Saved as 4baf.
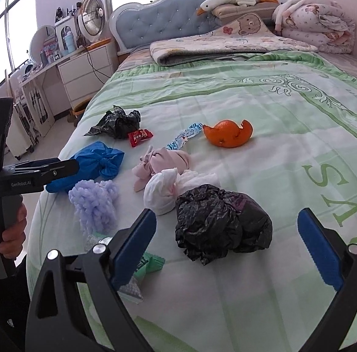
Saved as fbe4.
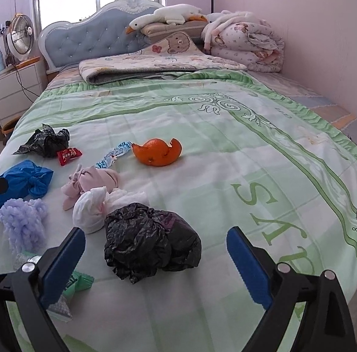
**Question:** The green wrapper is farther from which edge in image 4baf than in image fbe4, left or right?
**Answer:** left

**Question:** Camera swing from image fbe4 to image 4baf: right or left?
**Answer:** left

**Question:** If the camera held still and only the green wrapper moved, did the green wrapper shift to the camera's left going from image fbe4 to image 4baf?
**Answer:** no

